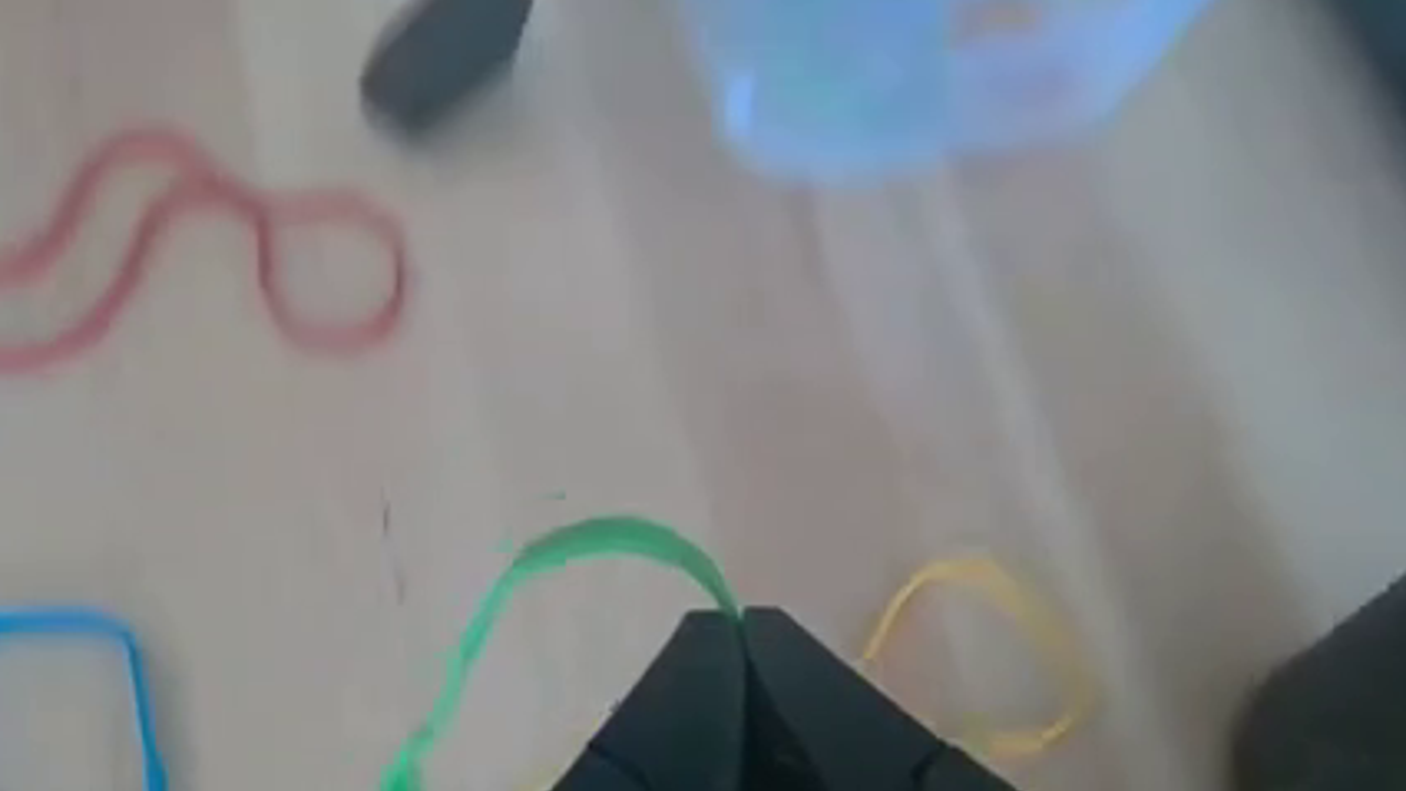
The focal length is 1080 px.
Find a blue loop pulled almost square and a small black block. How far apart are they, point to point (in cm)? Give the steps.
Blue loop pulled almost square: pixel (11, 623), depth ≈ 23.7 cm
Small black block: pixel (454, 38), depth ≈ 28.7 cm
Gap across the image ≈ 17.7 cm
Depth gap = 28.7 - 23.7 = 5.0 cm
Total distance = sqrt(gap across the image^2 + depth gap^2) = sqrt(17.7^2 + 5.0^2) = 18.4 cm
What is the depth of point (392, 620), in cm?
24.5
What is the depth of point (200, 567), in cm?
24.6
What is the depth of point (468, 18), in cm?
28.6
